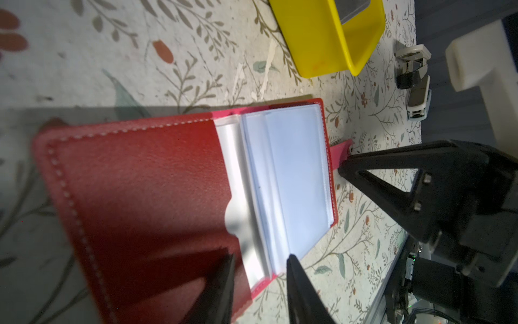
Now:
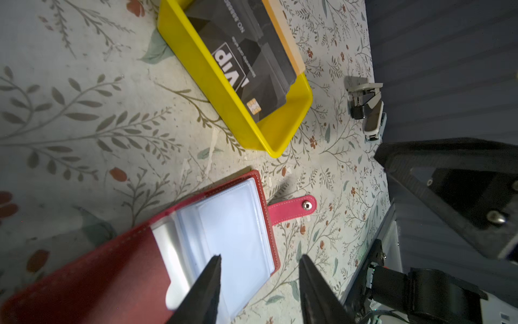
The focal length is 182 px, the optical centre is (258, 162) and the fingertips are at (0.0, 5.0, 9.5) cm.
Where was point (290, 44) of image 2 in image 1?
out of view
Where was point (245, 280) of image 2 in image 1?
[307, 224]
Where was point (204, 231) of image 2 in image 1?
[270, 148]
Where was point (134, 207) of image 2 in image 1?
[180, 103]
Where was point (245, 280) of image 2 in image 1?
[307, 225]
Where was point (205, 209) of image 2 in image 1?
[273, 121]
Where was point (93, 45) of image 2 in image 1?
out of view
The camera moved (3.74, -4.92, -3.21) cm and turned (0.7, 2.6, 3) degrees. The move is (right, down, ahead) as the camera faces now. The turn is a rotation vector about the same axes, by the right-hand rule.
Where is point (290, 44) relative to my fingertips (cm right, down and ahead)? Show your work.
Same point in image 1: out of view, so can't triangulate
Depth by eye: about 15.8 cm
Right of the camera: about 2.8 cm
Down from the camera: about -9.6 cm
From the fingertips = (right, down, depth) - fingertips = (2.8, -9.6, 15.8) - (0.0, 5.0, 9.5) = (2.8, -14.6, 6.3) cm
Between the fingers? no
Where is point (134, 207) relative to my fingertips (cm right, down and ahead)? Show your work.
Same point in image 1: (180, 103)
Lens distortion: small
With the camera's turn undone = (180, 103) rotated by (-0.7, -2.6, -3) degrees = (167, 109)
Parallax in y = 109 - 207 = -98 px
Pixels from centre = 109 - 162 = -53 px
Depth = (focal length * move down - pixels from centre * move ahead) / parallax = (182 * (-4.92) - (-53) * (-3.21)) / (-98) = (-895.44 - 170.13) / (-98) = -1065.57 / (-98) = 10.9 cm
Right of the camera: about -7.5 cm
Down from the camera: about 2.5 cm
From the fingertips = (right, down, depth) - fingertips = (-7.5, 2.5, 10.9) - (0.0, 5.0, 9.5) = (-7.5, -2.5, 1.4) cm
Between the fingers? no
